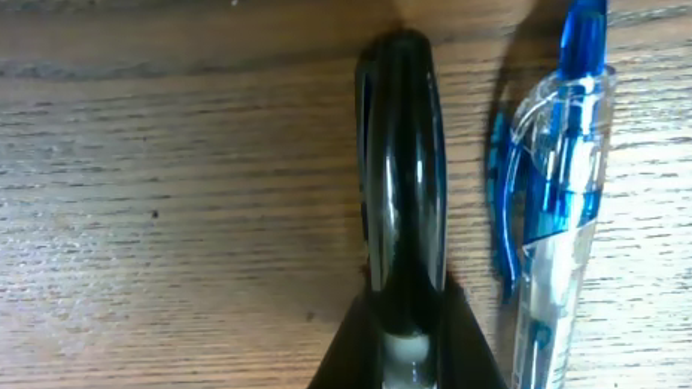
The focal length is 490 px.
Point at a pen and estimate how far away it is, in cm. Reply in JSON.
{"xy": [551, 148], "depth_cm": 7.4}
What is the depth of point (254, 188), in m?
0.086
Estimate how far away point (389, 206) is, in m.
0.076
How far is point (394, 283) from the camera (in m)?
0.080
